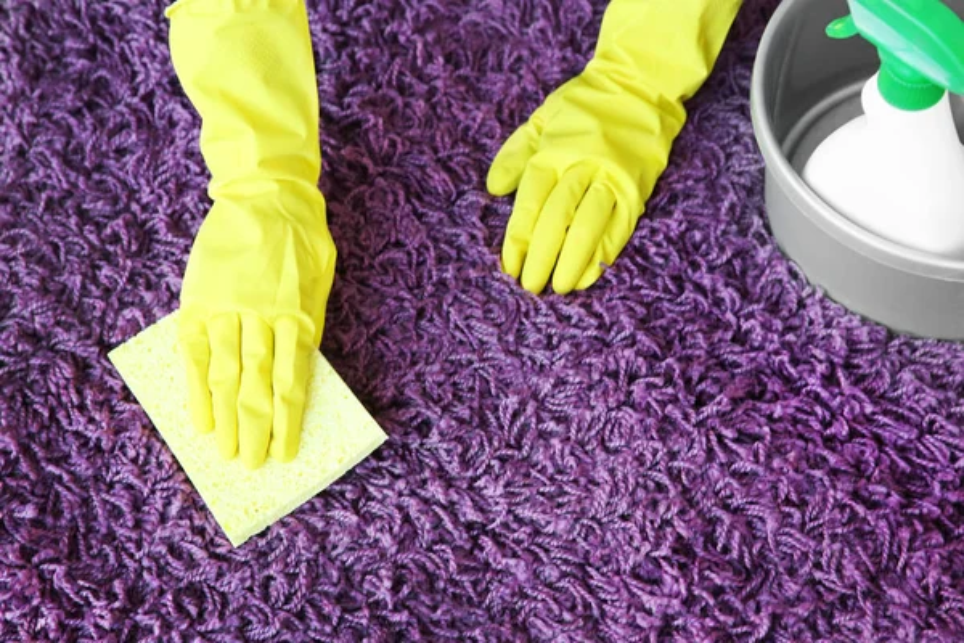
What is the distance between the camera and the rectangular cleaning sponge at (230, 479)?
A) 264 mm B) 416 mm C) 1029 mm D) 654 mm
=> C) 1029 mm
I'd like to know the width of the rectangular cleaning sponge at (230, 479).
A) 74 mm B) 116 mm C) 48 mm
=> B) 116 mm
